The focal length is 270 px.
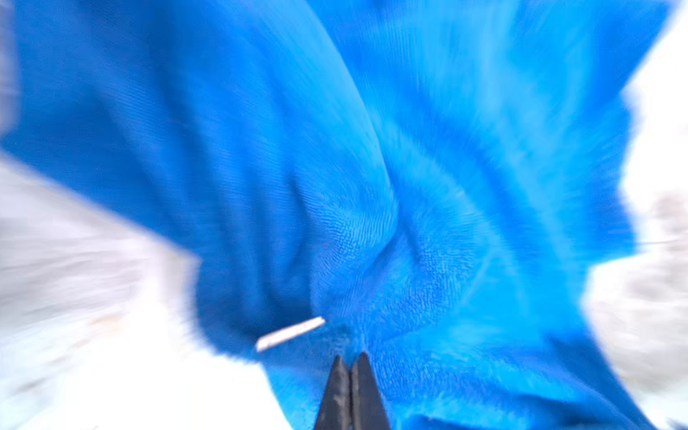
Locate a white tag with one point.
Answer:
[288,333]

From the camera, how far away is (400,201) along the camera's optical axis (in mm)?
116

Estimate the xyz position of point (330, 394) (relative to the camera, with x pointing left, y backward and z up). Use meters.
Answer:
(0.004, -0.074, -0.046)

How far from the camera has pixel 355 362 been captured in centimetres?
8.6

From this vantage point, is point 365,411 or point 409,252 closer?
point 365,411

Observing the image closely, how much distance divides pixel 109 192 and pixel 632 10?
0.253 metres

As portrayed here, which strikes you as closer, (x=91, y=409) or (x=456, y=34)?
(x=456, y=34)

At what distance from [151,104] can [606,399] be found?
0.244 metres

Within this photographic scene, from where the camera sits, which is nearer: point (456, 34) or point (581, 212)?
point (456, 34)

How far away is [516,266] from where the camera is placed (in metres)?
0.128

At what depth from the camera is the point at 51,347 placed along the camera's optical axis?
12.7 centimetres

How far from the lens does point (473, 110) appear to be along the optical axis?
112 millimetres

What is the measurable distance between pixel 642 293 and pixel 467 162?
136 mm

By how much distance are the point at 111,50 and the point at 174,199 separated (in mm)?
58

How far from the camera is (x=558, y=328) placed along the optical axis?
13.3 centimetres

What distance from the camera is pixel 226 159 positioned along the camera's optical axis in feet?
0.373

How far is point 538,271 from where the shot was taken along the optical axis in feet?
0.421

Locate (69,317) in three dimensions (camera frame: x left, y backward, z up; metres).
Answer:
(0.126, -0.127, -0.044)
